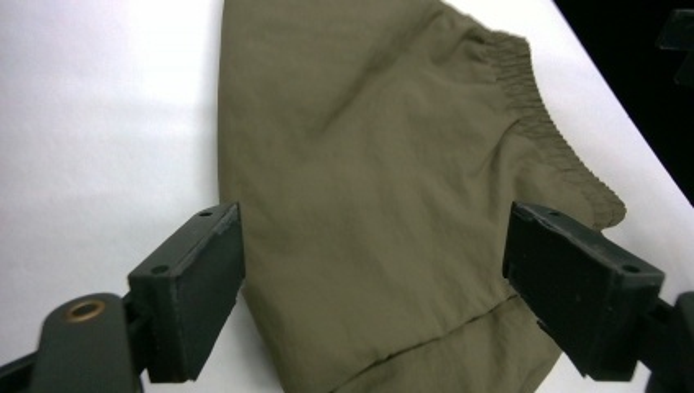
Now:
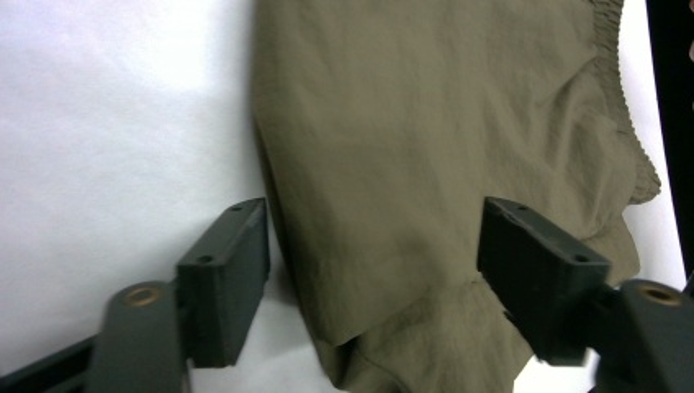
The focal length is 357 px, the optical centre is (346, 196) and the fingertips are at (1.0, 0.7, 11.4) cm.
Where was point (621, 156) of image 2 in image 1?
[564, 194]
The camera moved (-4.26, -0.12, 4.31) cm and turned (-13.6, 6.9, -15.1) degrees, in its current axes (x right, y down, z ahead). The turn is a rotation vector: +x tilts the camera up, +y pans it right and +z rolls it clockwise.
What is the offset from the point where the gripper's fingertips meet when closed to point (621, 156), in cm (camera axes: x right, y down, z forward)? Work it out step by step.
Match in image 1: (564, 194)
Lens distortion: small
With the camera's turn undone = (564, 194) rotated by (13.6, -6.9, 15.1) degrees = (515, 161)
Parallax in x = 515 − 621 = -106 px
Pixels from centre = 515 − 346 = 169 px
Depth = (focal length × move right − pixels from centre × move ahead) ÷ parallax = (357 × (-4.26) − 169 × 4.31) ÷ (-106) = (-1520.82 − 728.39) ÷ (-106) = -2249.21 ÷ (-106) = 21.2 cm
Right of the camera ≈ 16.5 cm
Down from the camera ≈ -2.4 cm
From the fingertips = (right, down, depth) − fingertips = (16.5, -2.4, 21.2) − (1.0, 0.7, 11.4) = (15.5, -3.1, 9.8) cm
If I closed now, would that point be between the fingertips? no
